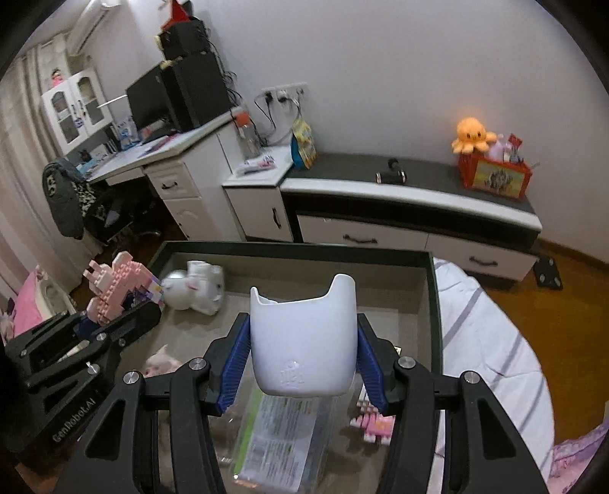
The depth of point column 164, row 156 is 78.8 centimeters.
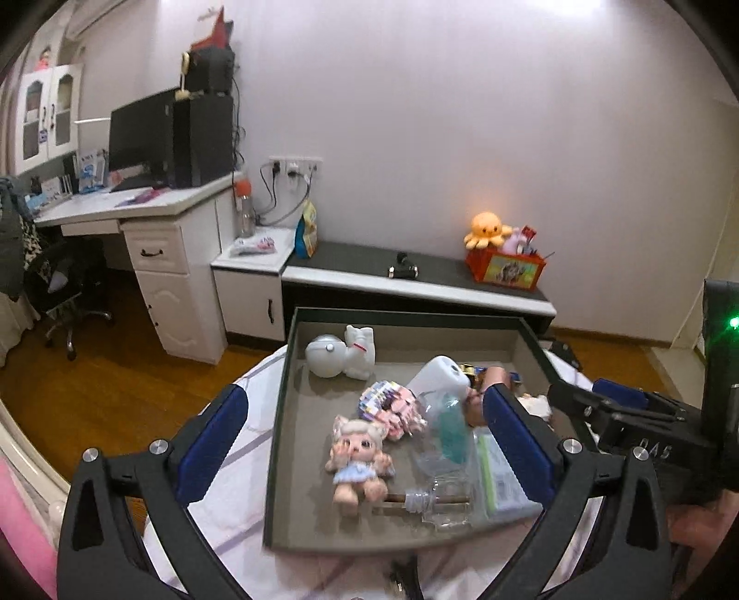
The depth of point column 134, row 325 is 121.4 centimeters.
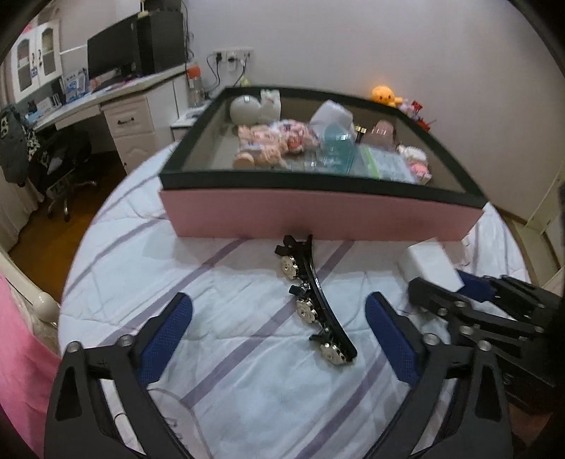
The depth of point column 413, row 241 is 16.7 centimeters.
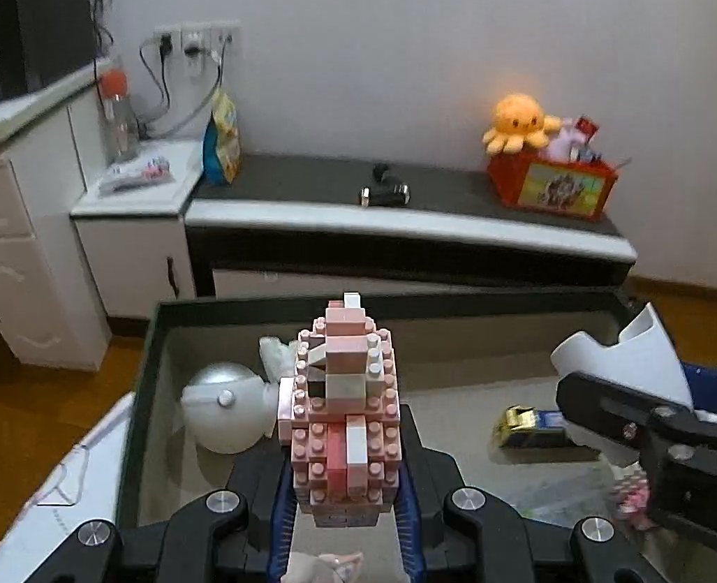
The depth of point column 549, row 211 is 109.5 centimeters.
